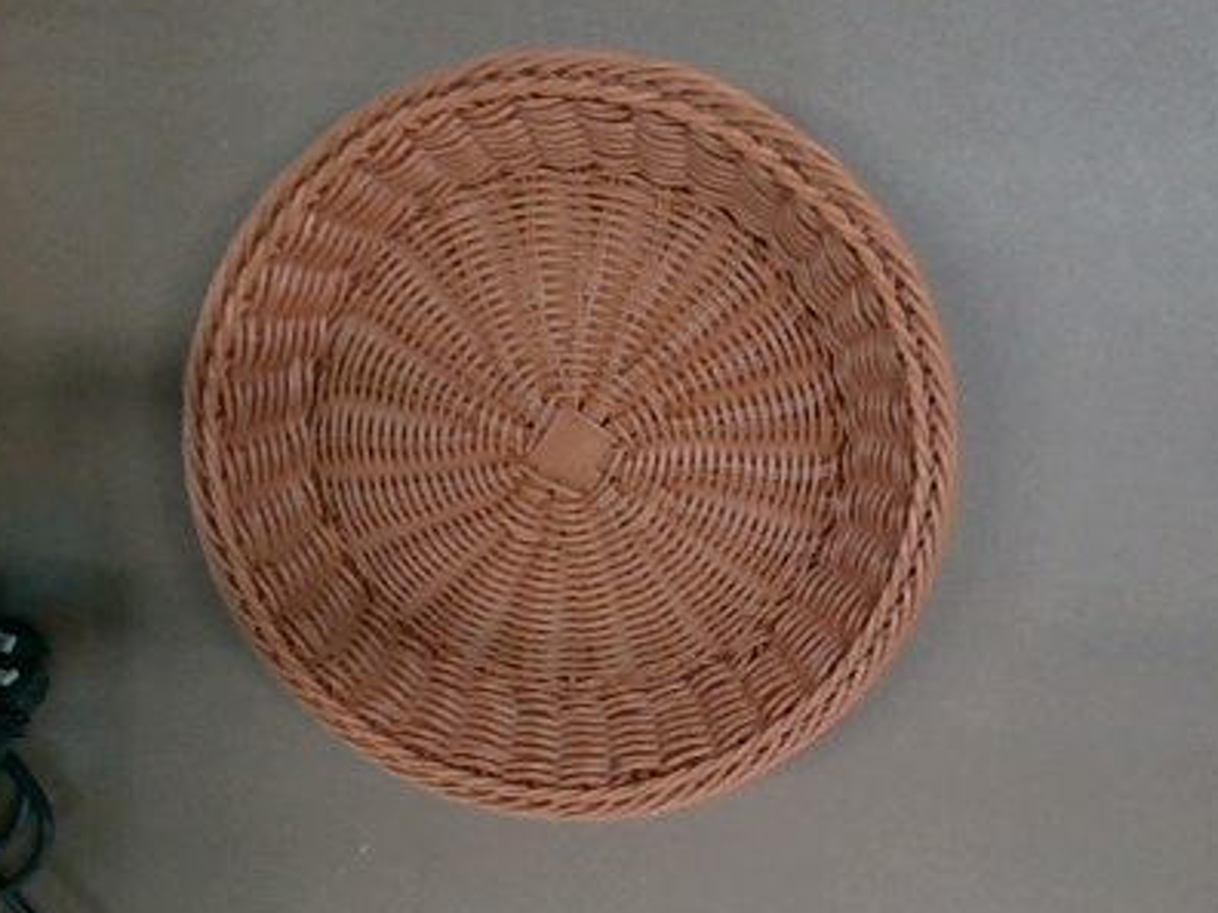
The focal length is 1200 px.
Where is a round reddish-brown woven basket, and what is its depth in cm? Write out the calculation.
Location: (573, 431)
Opposite edges: (186, 434), (955, 434)
Apparent size = 955 − 186 = 769 px
True size ≈ 29.0 cm
Depth = focal length × true size ÷ apparent size = 1200 × 29.0 ÷ 769 = 45.3 cm
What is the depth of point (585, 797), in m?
0.491
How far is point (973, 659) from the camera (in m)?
0.521
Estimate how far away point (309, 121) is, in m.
0.471
